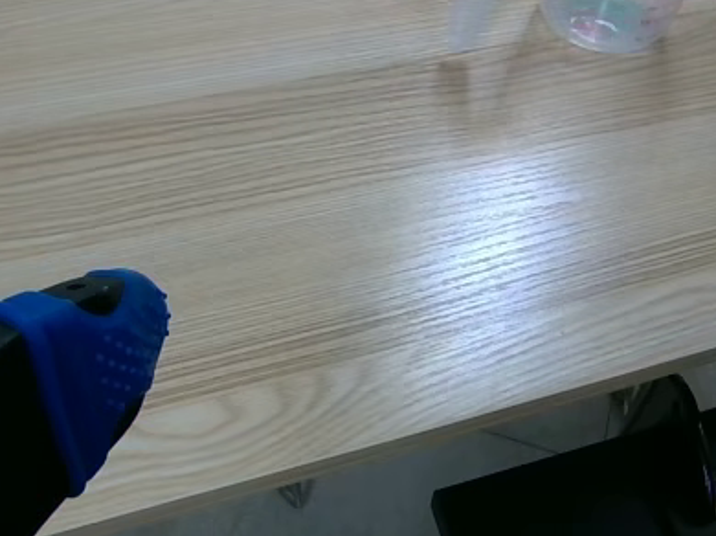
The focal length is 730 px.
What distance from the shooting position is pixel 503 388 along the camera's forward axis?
27.9 cm

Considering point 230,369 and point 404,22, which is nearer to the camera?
point 230,369

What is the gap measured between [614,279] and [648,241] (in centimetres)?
2.9

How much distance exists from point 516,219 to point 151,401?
17.4cm

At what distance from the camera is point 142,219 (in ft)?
1.067

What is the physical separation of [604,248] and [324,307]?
127mm

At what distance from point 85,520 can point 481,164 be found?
0.225 metres

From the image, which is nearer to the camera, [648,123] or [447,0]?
[648,123]

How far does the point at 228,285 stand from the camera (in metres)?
0.306

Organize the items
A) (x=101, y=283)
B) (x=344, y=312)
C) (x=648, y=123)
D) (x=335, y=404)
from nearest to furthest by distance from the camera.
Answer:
(x=101, y=283), (x=335, y=404), (x=344, y=312), (x=648, y=123)

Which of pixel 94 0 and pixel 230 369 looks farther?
pixel 94 0

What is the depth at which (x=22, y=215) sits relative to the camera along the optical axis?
1.071ft

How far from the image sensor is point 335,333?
29.3cm

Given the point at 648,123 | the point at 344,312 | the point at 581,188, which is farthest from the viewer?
the point at 648,123

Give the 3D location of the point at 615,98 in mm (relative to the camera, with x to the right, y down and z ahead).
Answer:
(135, -89, 370)

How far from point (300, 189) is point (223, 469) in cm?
13.3

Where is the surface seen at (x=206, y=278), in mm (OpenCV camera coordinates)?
(-63, 4, 307)

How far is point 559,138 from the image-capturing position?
0.354 m

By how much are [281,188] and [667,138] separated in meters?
0.193

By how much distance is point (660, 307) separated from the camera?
299mm

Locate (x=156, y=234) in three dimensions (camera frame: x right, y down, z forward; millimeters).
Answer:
(-88, -15, 321)

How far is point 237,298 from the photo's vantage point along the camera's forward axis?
302 mm

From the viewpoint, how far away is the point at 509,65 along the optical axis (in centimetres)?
38.4
